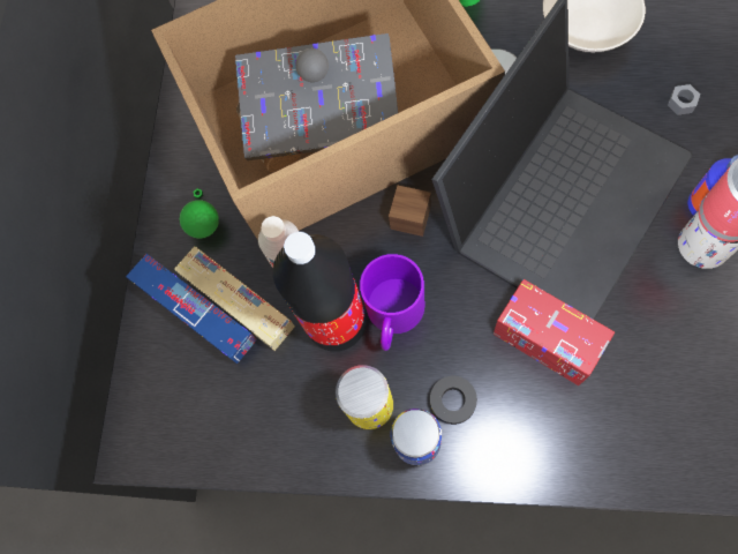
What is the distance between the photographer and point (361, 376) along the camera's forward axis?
918 mm

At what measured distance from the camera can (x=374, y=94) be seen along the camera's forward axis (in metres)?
1.073

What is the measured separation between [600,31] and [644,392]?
58.4 cm

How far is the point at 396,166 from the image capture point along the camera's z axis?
1.084 metres

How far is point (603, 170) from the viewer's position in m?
1.096

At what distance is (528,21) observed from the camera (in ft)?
3.951

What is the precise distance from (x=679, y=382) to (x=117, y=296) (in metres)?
0.939

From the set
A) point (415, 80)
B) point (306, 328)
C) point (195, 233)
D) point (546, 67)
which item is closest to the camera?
point (306, 328)

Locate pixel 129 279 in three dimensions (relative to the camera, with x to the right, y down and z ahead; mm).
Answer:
(-349, 4, 1089)

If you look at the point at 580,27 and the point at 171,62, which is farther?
the point at 580,27

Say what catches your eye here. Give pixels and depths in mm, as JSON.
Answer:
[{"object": "book", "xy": [318, 106], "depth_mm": 1081}, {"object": "can", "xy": [735, 206], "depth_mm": 863}, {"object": "box", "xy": [191, 308], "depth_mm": 1054}]

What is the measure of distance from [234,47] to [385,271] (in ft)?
1.400

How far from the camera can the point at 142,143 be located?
4.640ft

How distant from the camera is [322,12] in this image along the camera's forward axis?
3.811 ft

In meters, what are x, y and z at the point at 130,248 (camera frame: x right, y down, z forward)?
(-0.440, -0.052, 1.377)

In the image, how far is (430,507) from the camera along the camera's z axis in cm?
173.7

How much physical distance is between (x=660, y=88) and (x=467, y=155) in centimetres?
41.4
